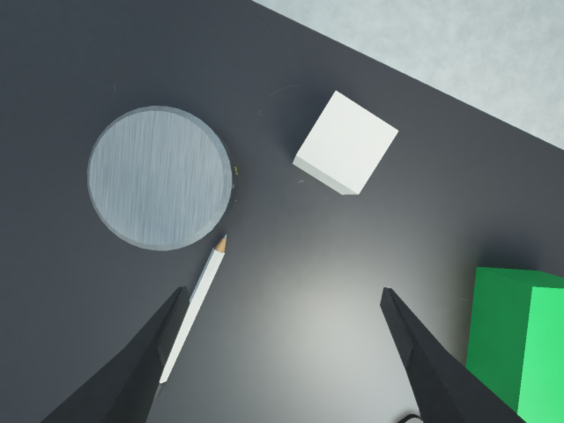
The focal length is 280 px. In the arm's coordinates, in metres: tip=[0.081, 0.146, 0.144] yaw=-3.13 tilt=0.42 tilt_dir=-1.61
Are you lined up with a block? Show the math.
Block: pixel (345, 145)
Where the gripper would land: (282, 266)
Gap right in the picture ≈ 0.033 m
Gap up in the picture ≈ 0.079 m
Picture right, in the arm's axes = (cos(yaw), sin(yaw)) = (cos(-3.13), sin(-3.13)) = (-1.000, -0.012)
Picture up, in the arm's axes = (-sin(yaw), cos(yaw)) = (0.012, -1.000)
Move = gap right × picture right + gap up × picture up = 0.033 × (-1.000, -0.012) + 0.079 × (0.012, -1.000) = (-0.032, -0.079) m
New position = tip + move = (0.081, 0.146) + (-0.032, -0.079) = (0.049, 0.067) m
Distance to move = √((-0.032)² + (-0.079)²) = 0.085 m
Lined up (within 0.02 m)? 0.085 ≥ 0.02, so no
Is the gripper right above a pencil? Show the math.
Pencil: pixel (194, 307)
Where the gripper would land: (282, 266)
Gap right in the picture ≈ -0.061 m
Gap up in the picture ≈ -0.026 m
Picture right, in the arm's axes = (cos(yaw), sin(yaw)) = (cos(-3.13), sin(-3.13)) = (-1.000, -0.012)
Picture up, in the arm's axes = (-sin(yaw), cos(yaw)) = (0.012, -1.000)
Move = gap right × picture right + gap up × picture up = -0.061 × (-1.000, -0.012) + (-0.026) × (0.012, -1.000) = (0.061, 0.027) m
New position = tip + move = (0.081, 0.146) + (0.061, 0.027) = (0.142, 0.173) m
Distance to move = √(0.061² + 0.027²) = 0.067 m
Lined up (within 0.02 m)? 0.067 ≥ 0.02, so no
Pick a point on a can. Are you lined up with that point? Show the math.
Can: pixel (161, 178)
Where the gripper would land: (282, 266)
Gap right in the picture ≈ -0.070 m
Gap up in the picture ≈ 0.060 m
Picture right, in the arm's axes = (cos(yaw), sin(yaw)) = (cos(-3.13), sin(-3.13)) = (-1.000, -0.012)
Picture up, in the arm's axes = (-sin(yaw), cos(yaw)) = (0.012, -1.000)
Move = gap right × picture right + gap up × picture up = -0.070 × (-1.000, -0.012) + 0.060 × (0.012, -1.000) = (0.071, -0.059) m
New position = tip + move = (0.081, 0.146) + (0.071, -0.059) = (0.152, 0.087) m
Distance to move = √(0.071² + (-0.059)²) = 0.092 m
Lined up (within 0.02 m)? 0.092 ≥ 0.02, so no
